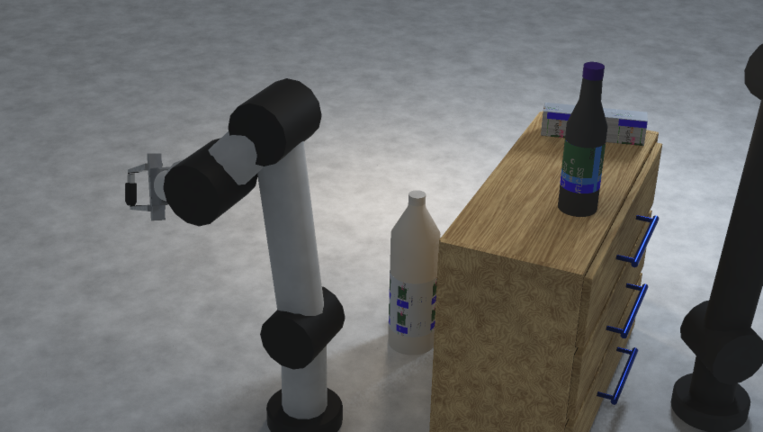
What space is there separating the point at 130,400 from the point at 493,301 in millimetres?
695

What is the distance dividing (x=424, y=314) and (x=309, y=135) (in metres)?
0.501

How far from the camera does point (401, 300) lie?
2023 millimetres

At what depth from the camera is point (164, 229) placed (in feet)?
8.060

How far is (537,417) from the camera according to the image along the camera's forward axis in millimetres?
1702

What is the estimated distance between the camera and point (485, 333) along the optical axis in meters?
1.672

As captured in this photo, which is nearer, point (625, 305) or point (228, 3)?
point (625, 305)

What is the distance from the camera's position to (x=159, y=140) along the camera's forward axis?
9.335ft

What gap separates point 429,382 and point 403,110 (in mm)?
1187

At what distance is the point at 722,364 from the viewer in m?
1.833

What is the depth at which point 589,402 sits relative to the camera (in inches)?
71.31

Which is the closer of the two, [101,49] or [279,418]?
[279,418]

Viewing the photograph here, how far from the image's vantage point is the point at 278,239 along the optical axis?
5.591 feet

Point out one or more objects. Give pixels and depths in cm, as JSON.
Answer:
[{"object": "plug", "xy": [130, 190], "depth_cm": 183.8}]

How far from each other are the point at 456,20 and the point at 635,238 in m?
1.905

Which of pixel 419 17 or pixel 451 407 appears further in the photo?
pixel 419 17

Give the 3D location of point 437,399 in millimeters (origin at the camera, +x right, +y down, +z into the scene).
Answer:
(88, 286, 1766)

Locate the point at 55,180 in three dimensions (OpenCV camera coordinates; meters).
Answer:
(-0.763, -0.083, 2.648)
